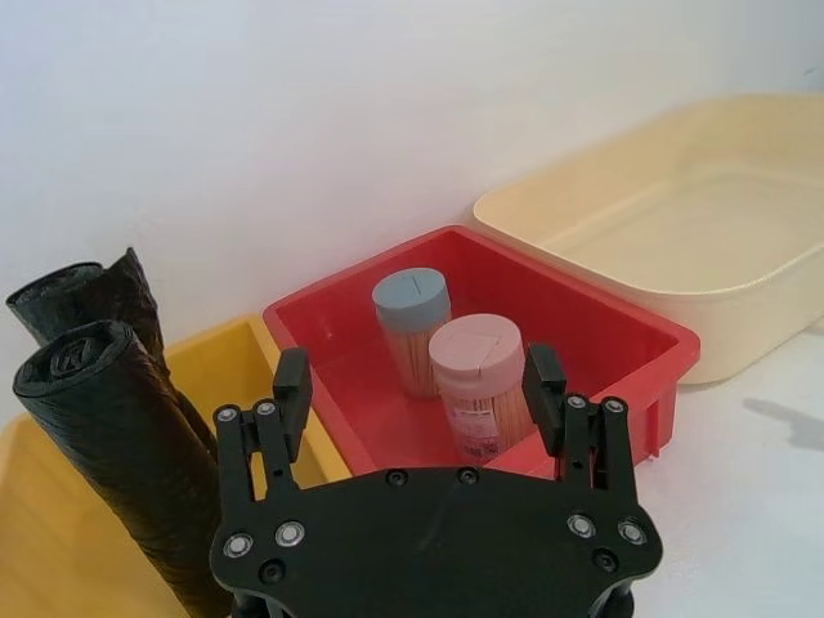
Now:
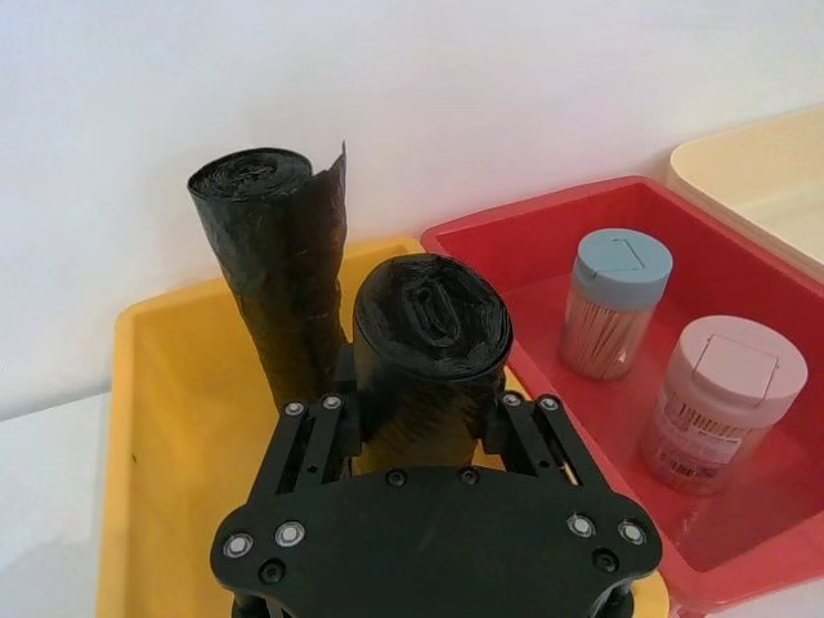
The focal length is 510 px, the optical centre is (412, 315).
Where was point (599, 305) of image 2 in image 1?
[395, 333]
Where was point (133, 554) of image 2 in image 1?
out of view
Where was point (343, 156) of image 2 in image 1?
[128, 257]
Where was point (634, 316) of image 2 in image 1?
[425, 335]
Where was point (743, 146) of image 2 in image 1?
[544, 185]
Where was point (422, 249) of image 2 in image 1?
[263, 323]
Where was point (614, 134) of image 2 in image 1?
[421, 198]
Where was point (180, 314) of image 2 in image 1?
hidden
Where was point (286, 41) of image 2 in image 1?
[109, 186]
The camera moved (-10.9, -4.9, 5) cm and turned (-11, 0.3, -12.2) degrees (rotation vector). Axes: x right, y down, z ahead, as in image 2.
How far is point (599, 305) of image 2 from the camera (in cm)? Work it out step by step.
Match in image 1: (395, 333)
Lens distortion: small
Corrected for the turn = (395, 333) rotated by (11, -0.3, 12.2) degrees = (399, 231)
Shift in x = 399 − 599 = -200 px
Pixels from centre = 399 − 412 = -13 px
Depth = (focal length × move right − pixels from centre × move ahead) / shift = (510 × (-10.9) − (-13) × 5) / (-200) = (-5559 − (-65)) / (-200) = -5494 / (-200) = 27.5 cm
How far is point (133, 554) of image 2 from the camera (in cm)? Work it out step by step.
Match in image 1: out of view, so can't triangulate
Depth by eye ≈ 18.8 cm
